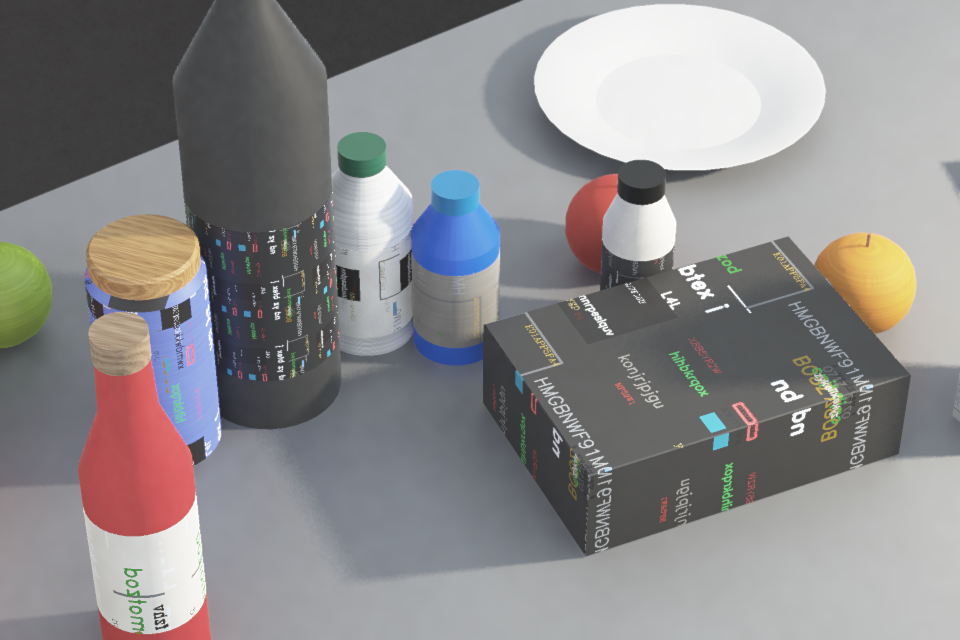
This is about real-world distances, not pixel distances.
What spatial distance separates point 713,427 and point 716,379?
42 millimetres

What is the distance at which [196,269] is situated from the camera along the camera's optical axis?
4.560ft

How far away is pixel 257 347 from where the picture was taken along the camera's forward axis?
4.770ft

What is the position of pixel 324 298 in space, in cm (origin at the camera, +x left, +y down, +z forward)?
(9.4, -1.3, 145.7)

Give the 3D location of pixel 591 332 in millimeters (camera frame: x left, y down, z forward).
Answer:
(-68, 8, 1466)

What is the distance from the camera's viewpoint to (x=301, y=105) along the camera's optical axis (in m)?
1.36

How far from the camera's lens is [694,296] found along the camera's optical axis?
1.49 meters

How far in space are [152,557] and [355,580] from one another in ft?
0.53

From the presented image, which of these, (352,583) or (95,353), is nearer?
(95,353)

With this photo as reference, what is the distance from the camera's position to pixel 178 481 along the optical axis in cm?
125.9

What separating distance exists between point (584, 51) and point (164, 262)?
1.692 feet

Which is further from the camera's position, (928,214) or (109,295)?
(928,214)

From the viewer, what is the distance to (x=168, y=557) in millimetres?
1282

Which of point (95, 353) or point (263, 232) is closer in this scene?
point (95, 353)

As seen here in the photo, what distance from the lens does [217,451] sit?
4.862 feet

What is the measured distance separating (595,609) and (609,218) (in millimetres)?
261

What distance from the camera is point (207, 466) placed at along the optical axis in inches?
57.94
